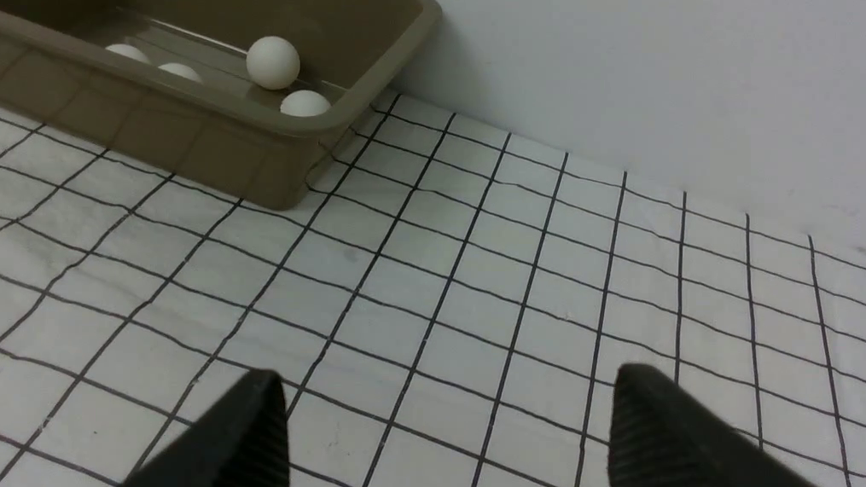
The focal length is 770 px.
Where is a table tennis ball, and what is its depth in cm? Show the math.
Position in the image: (270, 57)
Edges: (246, 62), (299, 62)
Apparent size = 299 - 246 = 53 px
Actual size ~ 4.0 cm
Distance = focal length * actual size / apparent size = 770 * 4.0 / 53 = 58.1 cm
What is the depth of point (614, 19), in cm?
54.9
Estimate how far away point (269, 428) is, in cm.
10.3
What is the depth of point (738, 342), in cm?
48.4
